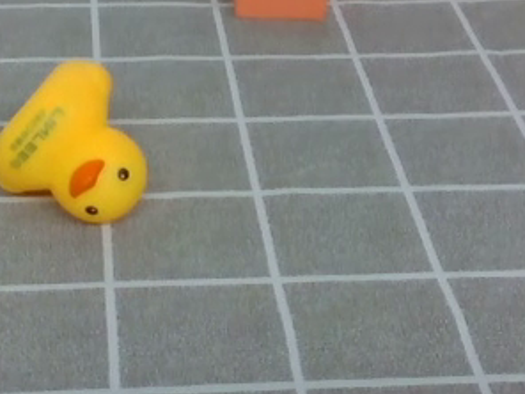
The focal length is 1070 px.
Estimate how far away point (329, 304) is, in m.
0.311
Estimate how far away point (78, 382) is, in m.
0.286
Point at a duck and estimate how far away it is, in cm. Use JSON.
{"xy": [61, 146], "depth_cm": 31.4}
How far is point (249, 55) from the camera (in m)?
0.411
